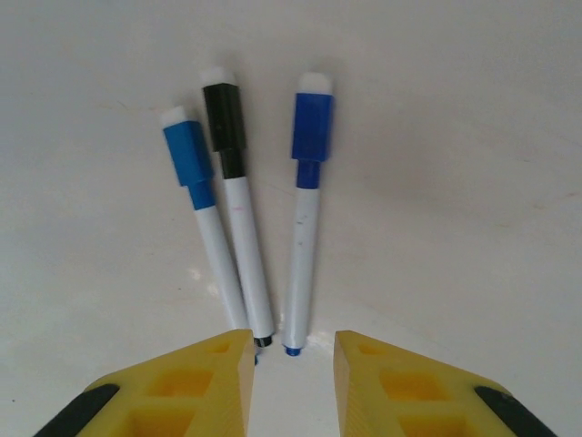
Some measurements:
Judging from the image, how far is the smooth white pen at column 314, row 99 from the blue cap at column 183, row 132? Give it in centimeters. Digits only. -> 5.3
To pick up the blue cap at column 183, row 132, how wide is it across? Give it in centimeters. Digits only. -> 1.4
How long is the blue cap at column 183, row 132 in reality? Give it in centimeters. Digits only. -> 4.0
